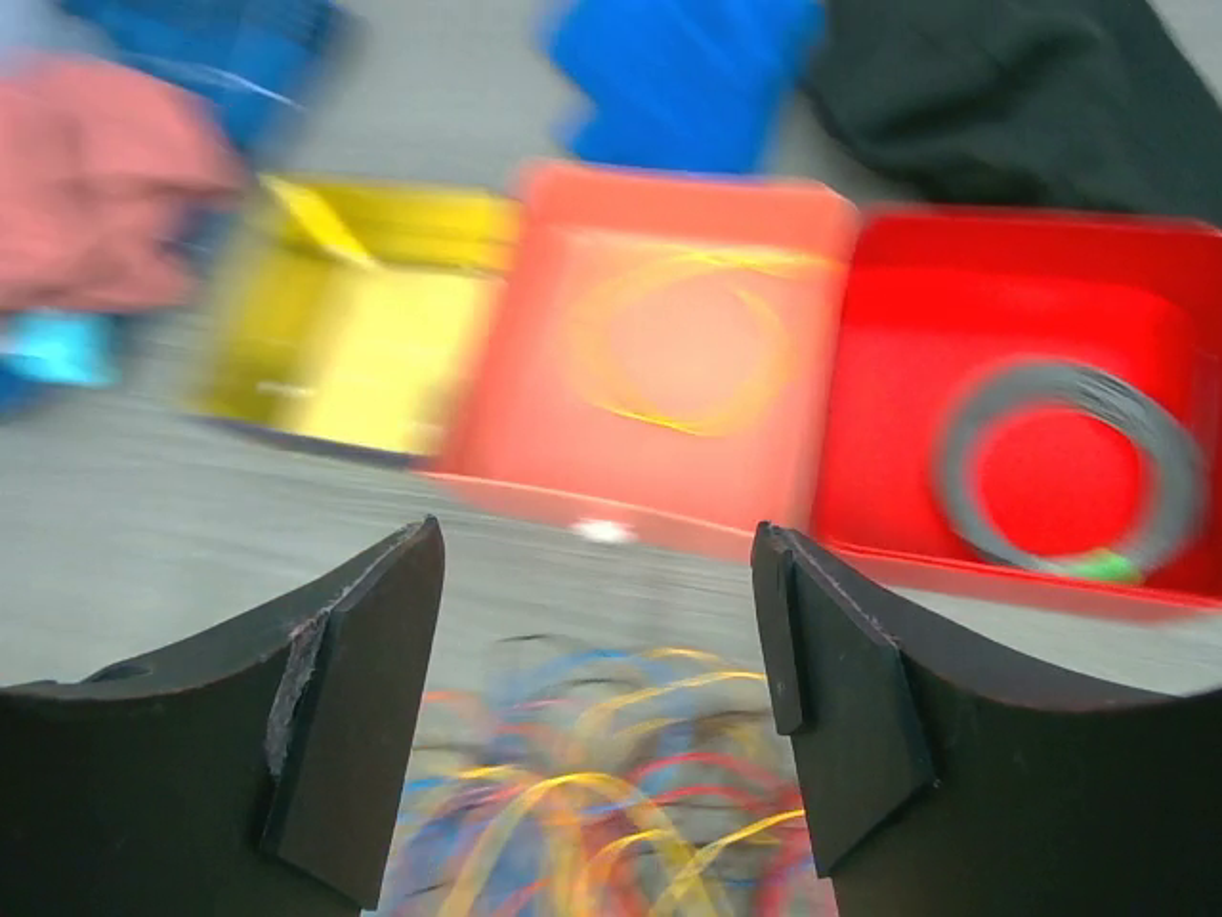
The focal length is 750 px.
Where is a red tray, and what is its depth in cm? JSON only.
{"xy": [957, 295], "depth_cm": 42.4}
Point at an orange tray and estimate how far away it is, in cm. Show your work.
Pixel: (663, 339)
Edge pixels: (613, 537), (673, 179)
Apparent size = sqrt((673 - 613)^2 + (537 - 179)^2) = 363 px
Real size: about 20.5 cm
Depth = focal length * real size / apparent size = 750 * 20.5 / 363 = 42.4 cm
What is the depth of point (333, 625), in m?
0.09
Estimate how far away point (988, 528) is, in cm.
36.8
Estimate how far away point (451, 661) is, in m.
0.41
